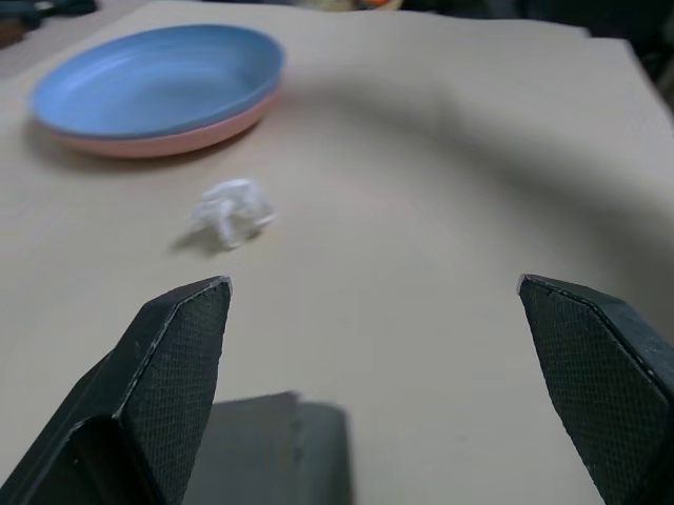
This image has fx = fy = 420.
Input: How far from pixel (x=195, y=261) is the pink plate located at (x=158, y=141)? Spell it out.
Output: Ten centimetres.
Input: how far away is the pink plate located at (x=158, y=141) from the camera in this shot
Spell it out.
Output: Twenty-eight centimetres.
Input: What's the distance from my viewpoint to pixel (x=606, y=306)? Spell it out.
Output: Seven centimetres.
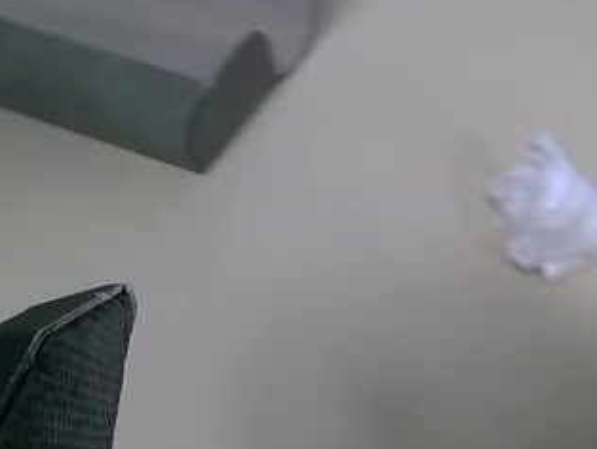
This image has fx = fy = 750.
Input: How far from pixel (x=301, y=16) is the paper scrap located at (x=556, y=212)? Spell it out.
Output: Fifteen centimetres.
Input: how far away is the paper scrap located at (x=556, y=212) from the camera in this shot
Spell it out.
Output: Twenty-two centimetres.
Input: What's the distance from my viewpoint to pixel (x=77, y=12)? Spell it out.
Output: Thirty-three centimetres.
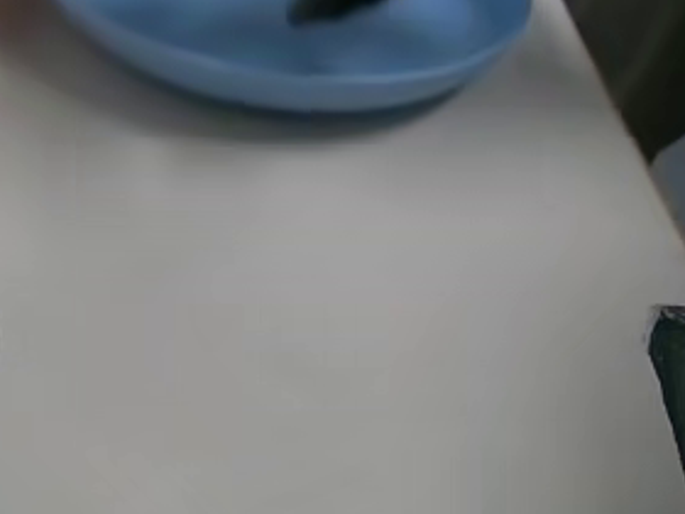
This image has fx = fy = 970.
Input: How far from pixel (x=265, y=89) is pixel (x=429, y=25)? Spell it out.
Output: Eleven centimetres.
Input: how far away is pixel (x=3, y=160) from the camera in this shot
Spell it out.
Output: Twenty-eight centimetres.
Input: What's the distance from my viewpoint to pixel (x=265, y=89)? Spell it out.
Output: Thirty-one centimetres.
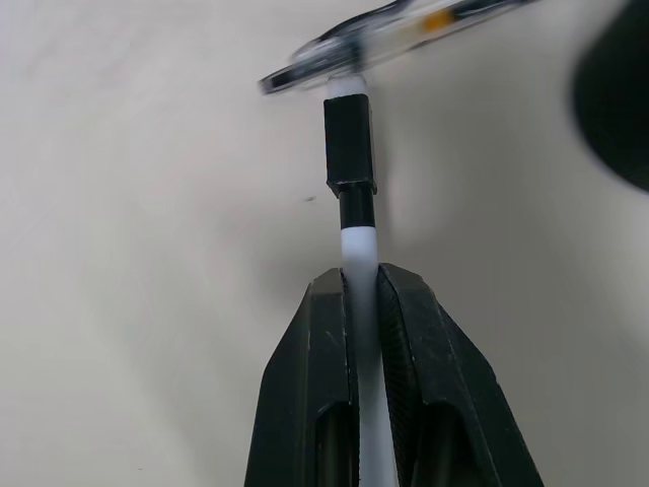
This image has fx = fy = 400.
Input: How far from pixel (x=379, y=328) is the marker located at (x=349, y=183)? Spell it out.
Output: Four centimetres.
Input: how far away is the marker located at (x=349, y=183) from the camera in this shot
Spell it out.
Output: Ten centimetres.
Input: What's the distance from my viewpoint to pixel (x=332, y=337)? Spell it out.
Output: Seven centimetres.
